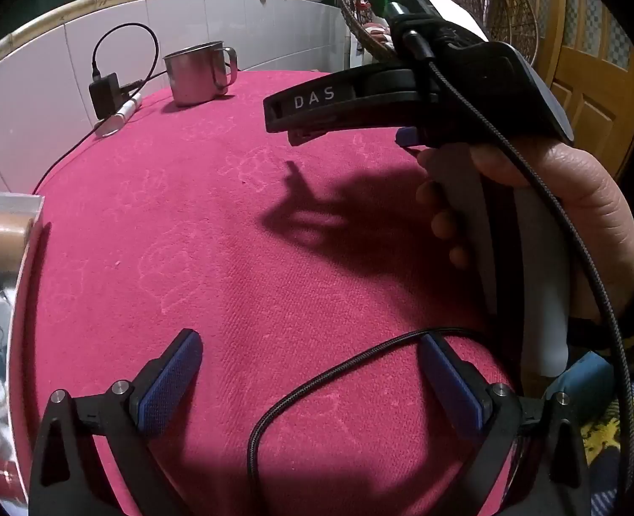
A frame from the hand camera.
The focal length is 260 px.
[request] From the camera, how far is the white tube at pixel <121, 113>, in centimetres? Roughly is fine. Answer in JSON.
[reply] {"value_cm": 29}
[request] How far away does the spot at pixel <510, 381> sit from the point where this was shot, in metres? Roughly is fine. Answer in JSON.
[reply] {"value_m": 0.10}
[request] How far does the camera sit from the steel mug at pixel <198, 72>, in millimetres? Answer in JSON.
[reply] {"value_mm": 287}
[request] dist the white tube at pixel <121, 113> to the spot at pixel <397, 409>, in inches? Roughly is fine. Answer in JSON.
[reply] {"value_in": 20}
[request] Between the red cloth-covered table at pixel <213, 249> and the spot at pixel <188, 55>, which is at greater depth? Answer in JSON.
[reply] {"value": "spot at pixel <188, 55>"}
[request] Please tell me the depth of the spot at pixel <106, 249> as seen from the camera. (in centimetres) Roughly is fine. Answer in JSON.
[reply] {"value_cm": 15}
